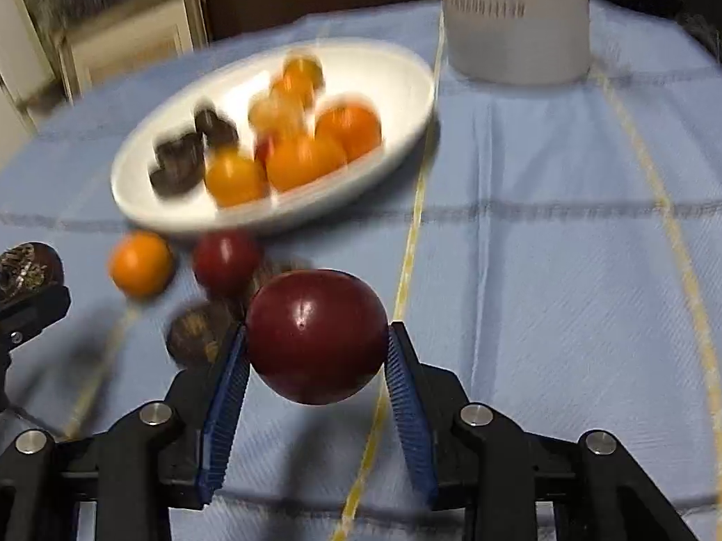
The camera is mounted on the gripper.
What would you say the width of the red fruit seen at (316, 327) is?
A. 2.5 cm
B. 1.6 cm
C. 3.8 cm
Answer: C
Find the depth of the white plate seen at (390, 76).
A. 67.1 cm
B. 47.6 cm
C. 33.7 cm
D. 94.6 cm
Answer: C
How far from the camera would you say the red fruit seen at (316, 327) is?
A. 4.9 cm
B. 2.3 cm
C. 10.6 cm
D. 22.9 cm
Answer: C
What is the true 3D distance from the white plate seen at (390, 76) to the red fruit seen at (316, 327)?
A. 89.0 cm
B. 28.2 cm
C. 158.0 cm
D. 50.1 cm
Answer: B
